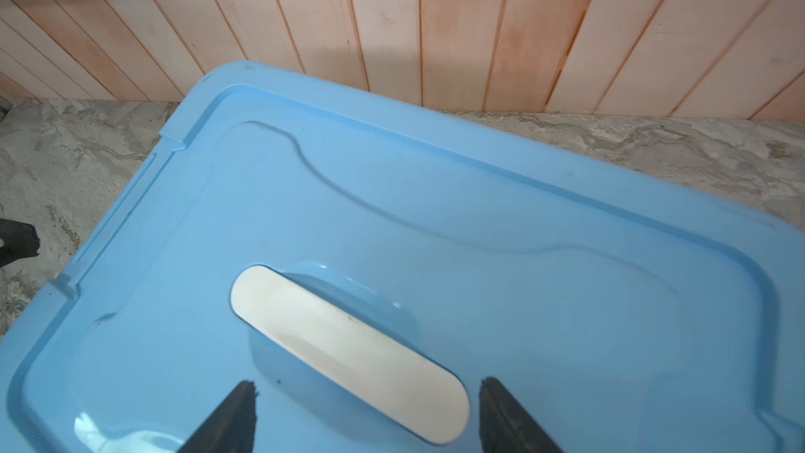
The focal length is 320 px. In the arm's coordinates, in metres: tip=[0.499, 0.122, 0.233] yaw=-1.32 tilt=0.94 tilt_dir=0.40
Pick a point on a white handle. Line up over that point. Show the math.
White handle: pixel (348, 351)
Where the gripper would land: (381, 393)
Error right in the image ≈ -0.014 m
Error up in the image ≈ 0.015 m
Image right, in the arm's axes = (cos(yaw), sin(yaw)) = (cos(-1.32), sin(-1.32)) = (0.248, -0.969)
Image up, in the arm's axes = (-sin(yaw), cos(yaw)) = (0.969, 0.248)
Move = error right × image right + error up × image up = -0.014 × (0.248, -0.969) + 0.015 × (0.969, 0.248) = (0.011, 0.017) m
Goal = tip + move = (0.499, 0.122) + (0.011, 0.017) = (0.510, 0.139) m
Distance to move = √(0.011² + 0.017²) = 0.02025 m
Already lined up (within 0.02 m)? 0.02025 ≥ 0.02, so no
